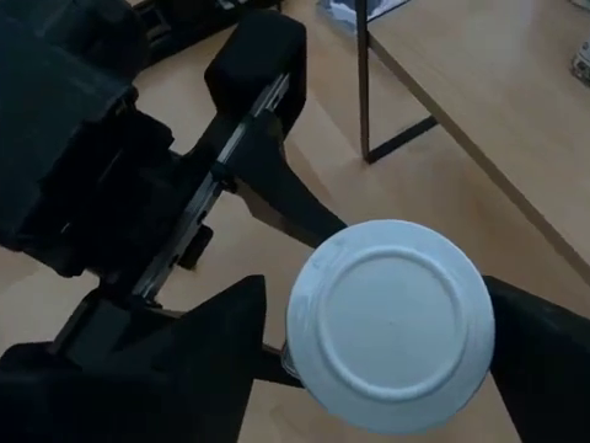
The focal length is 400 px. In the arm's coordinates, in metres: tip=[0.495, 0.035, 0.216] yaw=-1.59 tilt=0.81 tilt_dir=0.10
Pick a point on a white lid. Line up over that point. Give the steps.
White lid: at (392, 320)
Spot straight below the gripper: (375, 333)
Gap right in the picture ≈ 0.005 m
Gap up in the picture ≈ -0.013 m (measured in the arm's xy plane; from this camera angle, the point appears above the landing spot)
Picture right, in the arm's axes = (cos(yaw), sin(yaw)) = (cos(-1.59), sin(-1.59)) = (-0.019, -1.000)
Picture up, in the arm's axes = (-sin(yaw), cos(yaw)) = (1.000, -0.019)
Move = gap right × picture right + gap up × picture up = 0.005 × (-0.019, -1.000) + (-0.013) × (1.000, -0.019) = (-0.013, -0.005) m
Goal = tip + move = (0.495, 0.035) + (-0.013, -0.005) = (0.482, 0.030) m
Length of the move = √((-0.013)² + (-0.005)²) = 0.014 m
Lined up to begin with (within 0.02 m)? 0.014 < 0.02, so yes
